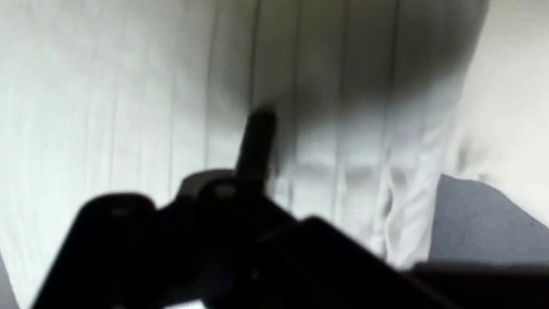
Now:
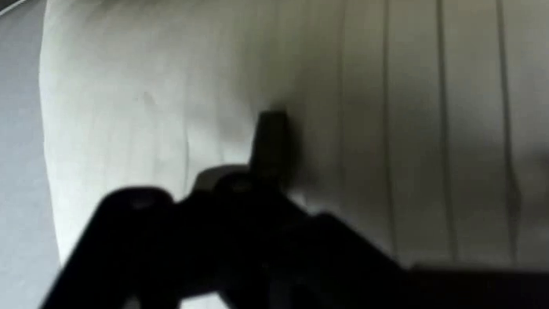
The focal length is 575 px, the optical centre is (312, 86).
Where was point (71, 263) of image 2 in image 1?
on the gripper
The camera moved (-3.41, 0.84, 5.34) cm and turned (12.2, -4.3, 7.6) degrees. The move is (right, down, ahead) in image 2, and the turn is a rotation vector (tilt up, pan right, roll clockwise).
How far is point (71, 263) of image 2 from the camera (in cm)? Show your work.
Same point in image 1: it moves with the camera, so can't triangulate
Estimated depth ≈ 9.3 cm
